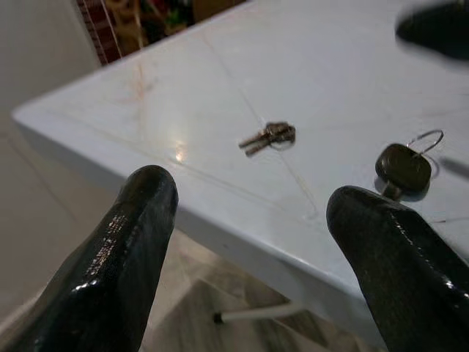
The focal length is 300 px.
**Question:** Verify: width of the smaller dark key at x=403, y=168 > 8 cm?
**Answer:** no

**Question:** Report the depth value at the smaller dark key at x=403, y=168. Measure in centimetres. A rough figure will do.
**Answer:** 19 cm

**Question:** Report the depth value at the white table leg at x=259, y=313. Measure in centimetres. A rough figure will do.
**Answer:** 80 cm

